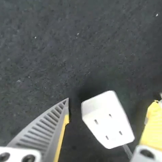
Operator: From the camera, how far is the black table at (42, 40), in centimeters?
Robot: 10.8 centimeters
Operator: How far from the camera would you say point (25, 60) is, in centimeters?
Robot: 11.3 centimeters
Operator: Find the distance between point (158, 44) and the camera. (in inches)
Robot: 4.5 inches
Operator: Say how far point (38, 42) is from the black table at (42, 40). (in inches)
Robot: 0.1 inches
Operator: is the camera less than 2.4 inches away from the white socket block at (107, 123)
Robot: No
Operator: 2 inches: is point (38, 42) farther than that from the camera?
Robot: Yes
